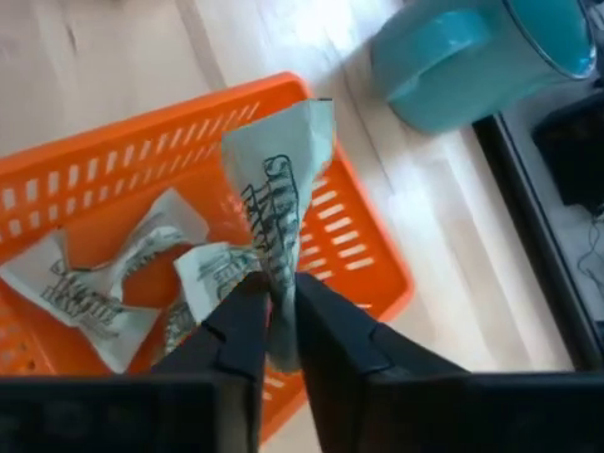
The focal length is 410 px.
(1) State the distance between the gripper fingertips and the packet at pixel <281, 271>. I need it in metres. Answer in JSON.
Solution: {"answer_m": 0.013}
